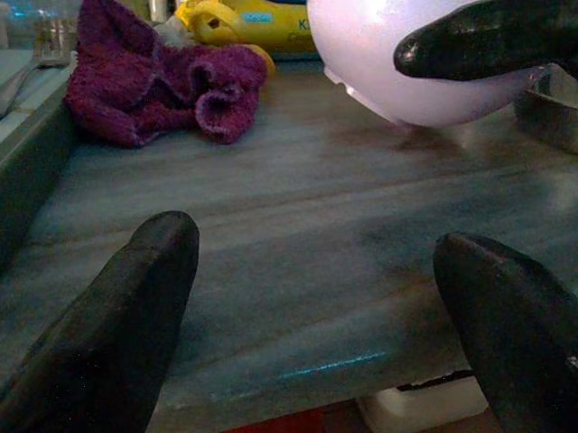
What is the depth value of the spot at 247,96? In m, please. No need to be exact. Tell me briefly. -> In camera coordinates, the spot at 247,96 has a depth of 0.22 m.
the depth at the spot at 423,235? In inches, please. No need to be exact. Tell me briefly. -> In this image, the depth of the spot at 423,235 is roughly 5 in.
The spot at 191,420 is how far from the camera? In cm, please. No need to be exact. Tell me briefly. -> The spot at 191,420 has a depth from the camera of 8 cm.
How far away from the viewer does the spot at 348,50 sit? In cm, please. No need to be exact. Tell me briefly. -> Relative to the camera, the spot at 348,50 sits at a depth of 16 cm.
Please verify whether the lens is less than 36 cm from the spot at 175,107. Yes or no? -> Yes
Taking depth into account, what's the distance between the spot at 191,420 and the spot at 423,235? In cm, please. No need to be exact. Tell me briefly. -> As the crow flies, the spot at 191,420 to the spot at 423,235 is 9 cm.
